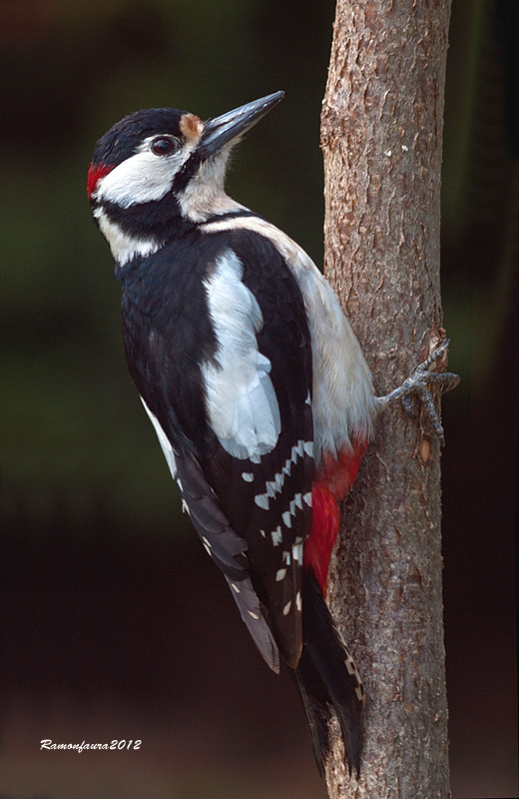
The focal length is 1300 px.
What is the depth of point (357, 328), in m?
0.40
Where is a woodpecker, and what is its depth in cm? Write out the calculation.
Location: (243, 387)
Opposite edges: (163, 112), (357, 771)
Apparent span = sqrt((357 - 163)**2 + (771 - 112)**2) = 687 px
Real span ~ 20.0 cm
Depth = focal length * real span / apparent span = 1300 * 20.0 / 687 = 37.8 cm
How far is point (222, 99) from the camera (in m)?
0.51
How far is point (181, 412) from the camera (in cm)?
37.9
